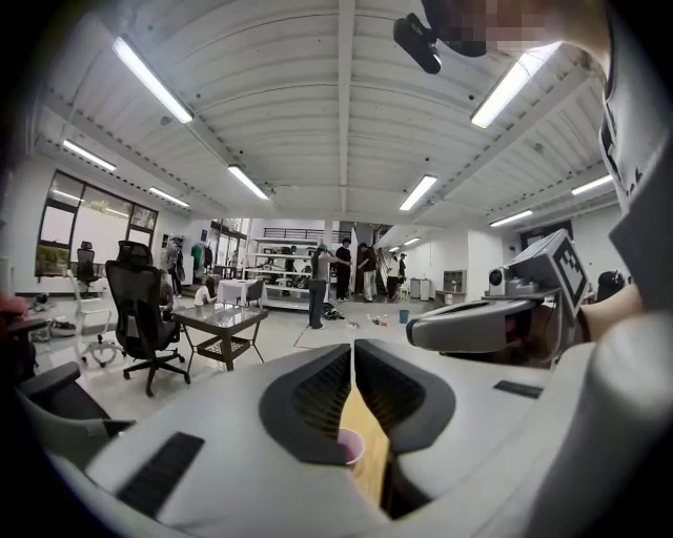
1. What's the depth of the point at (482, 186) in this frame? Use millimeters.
2079 mm.
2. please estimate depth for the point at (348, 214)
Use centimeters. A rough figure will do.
Estimated at 407 cm.
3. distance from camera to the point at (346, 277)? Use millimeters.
Depth: 4059 mm.
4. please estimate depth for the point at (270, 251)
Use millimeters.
The point at (270, 251) sits about 3681 mm away.
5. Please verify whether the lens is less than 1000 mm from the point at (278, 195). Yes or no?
no
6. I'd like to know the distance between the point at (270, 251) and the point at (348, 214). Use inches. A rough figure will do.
It comes to 87 in.
